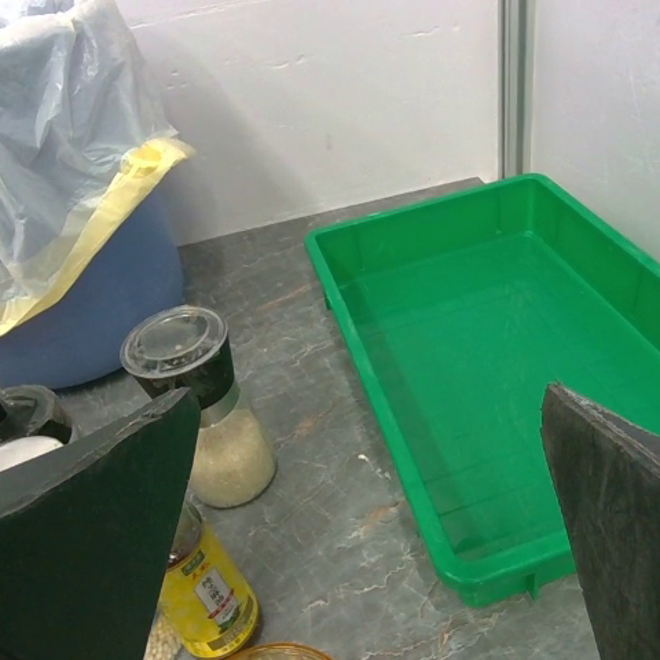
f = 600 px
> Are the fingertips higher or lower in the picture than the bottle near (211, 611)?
The fingertips are higher in the picture.
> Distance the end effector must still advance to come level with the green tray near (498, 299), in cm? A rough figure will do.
Approx. 28cm.
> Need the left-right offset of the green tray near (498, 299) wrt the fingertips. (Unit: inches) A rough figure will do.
It comes to 5in right.
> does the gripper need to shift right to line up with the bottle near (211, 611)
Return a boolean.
False
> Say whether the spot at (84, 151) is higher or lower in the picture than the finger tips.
The spot at (84, 151) is higher in the picture.
